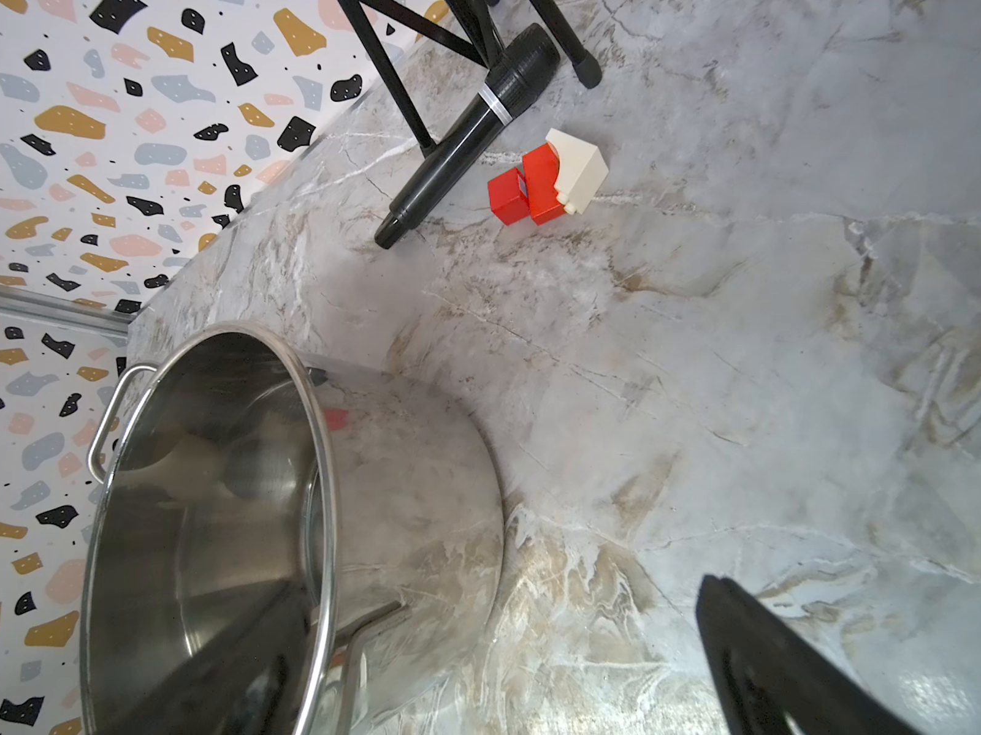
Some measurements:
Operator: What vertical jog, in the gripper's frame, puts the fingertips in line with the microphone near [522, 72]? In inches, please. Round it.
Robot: It's 5 in up.
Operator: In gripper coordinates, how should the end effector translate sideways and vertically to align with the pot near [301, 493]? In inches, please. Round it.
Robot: You'd move 8 in left and 7 in down.
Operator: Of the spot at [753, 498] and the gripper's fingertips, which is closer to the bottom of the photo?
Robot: The gripper's fingertips are closer to the bottom edge than the spot at [753, 498].
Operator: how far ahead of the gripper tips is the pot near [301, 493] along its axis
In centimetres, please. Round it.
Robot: Roughly 23 cm.
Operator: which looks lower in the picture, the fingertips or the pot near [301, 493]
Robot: The fingertips are lower in the picture.
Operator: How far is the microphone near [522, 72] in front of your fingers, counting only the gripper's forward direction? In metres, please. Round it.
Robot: About 0.35 m along the axis.
